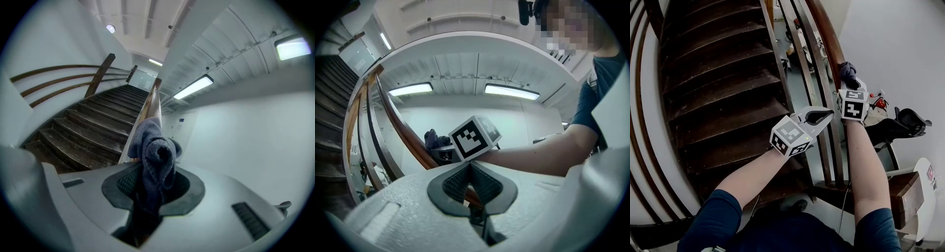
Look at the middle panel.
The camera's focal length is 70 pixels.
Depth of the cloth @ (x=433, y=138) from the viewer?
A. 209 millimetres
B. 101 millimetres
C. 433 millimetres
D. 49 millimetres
A
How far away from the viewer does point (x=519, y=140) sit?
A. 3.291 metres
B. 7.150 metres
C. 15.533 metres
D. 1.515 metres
D
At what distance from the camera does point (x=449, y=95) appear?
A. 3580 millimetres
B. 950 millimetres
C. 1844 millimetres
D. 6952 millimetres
C
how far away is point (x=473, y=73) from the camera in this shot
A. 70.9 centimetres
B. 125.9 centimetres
B
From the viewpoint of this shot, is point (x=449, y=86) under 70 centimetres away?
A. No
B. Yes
A
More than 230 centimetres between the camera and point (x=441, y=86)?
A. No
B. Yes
A
